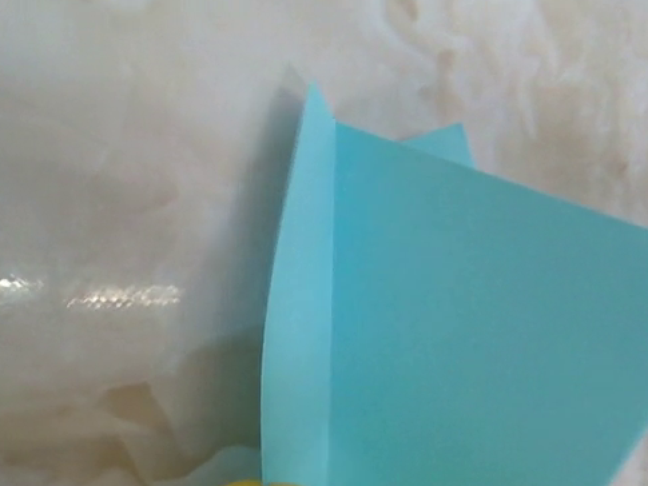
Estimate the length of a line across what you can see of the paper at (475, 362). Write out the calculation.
Physical size ~ 7.0 cm
Edge pixels: (274, 271), (637, 437)
Size in the image = sqrt((637 - 274)**2 + (437 - 271)**2) = 399 px
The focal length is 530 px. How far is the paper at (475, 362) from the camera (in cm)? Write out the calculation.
Depth = focal length * physical size / size in the image = 530 * 7.0 / 399 = 9.3 cm
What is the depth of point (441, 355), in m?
0.098
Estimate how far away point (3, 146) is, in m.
0.079
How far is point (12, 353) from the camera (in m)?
0.083
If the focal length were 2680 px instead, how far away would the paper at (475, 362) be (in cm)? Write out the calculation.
Depth = focal length * physical size / size in the image = 2680 * 7.0 / 399 = 47.0 cm
